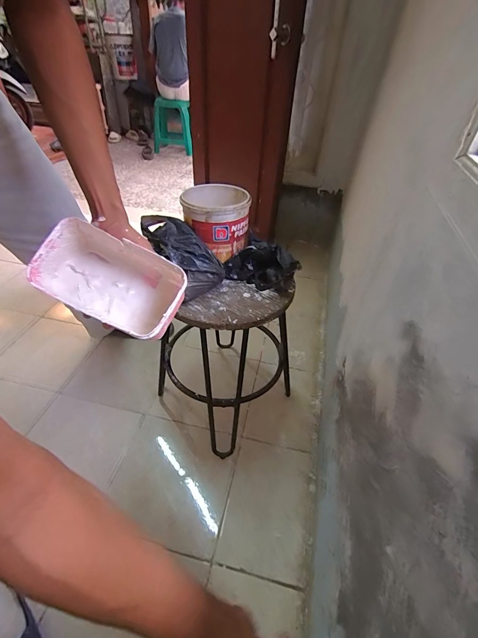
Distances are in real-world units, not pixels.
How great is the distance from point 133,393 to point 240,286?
565mm

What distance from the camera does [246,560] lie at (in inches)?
27.64

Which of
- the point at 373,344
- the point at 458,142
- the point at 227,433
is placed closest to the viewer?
the point at 458,142

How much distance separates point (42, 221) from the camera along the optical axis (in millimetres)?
599

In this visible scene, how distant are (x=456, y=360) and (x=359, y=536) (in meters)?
0.317

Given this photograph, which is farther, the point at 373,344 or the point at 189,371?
the point at 189,371

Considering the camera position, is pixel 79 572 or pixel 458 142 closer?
pixel 79 572

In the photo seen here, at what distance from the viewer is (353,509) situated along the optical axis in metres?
0.504

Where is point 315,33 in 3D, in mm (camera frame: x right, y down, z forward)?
(328, -1219, 1317)

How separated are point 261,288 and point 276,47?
930 mm

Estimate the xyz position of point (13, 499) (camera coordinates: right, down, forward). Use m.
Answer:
(-0.157, 0.126, 0.214)

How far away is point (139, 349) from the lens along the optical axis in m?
1.148

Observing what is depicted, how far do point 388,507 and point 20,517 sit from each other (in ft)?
1.275

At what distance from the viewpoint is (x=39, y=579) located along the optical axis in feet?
0.710

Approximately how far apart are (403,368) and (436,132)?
36.9 cm

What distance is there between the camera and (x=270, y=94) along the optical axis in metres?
1.172

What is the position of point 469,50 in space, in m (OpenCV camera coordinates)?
(0.322, -0.375, 0.431)

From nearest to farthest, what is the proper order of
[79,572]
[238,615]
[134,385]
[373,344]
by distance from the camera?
[79,572]
[238,615]
[373,344]
[134,385]

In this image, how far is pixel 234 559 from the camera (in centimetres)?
70.3

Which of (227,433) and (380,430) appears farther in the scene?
(227,433)

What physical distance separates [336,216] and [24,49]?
149.6 centimetres

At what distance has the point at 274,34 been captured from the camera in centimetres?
101.4

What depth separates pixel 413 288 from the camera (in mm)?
447
